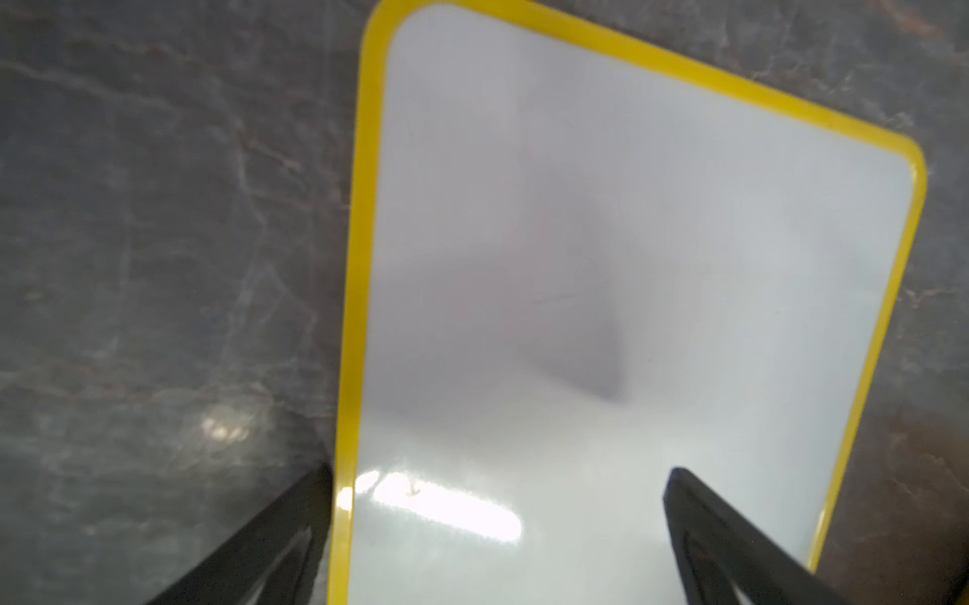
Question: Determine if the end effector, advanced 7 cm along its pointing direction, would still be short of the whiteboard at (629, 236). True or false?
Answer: false

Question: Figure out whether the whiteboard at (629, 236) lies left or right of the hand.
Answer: right

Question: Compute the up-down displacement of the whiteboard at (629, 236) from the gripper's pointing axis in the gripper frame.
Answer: 5.7 cm up

